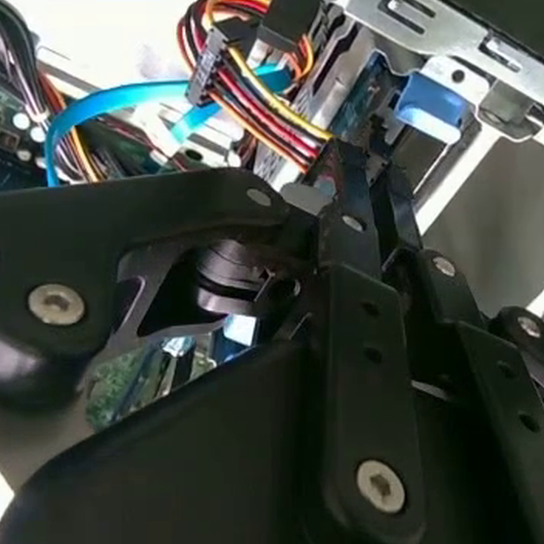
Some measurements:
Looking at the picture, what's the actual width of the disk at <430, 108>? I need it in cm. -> My estimate is 1.2 centimeters.
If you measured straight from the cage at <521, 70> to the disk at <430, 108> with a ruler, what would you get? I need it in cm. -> About 2.4 centimeters.
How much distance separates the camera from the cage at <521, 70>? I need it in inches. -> Maybe 5.3 inches.
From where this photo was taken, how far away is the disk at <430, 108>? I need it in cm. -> Close to 15.0 centimeters.
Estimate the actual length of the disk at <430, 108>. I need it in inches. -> It's about 0.7 inches long.
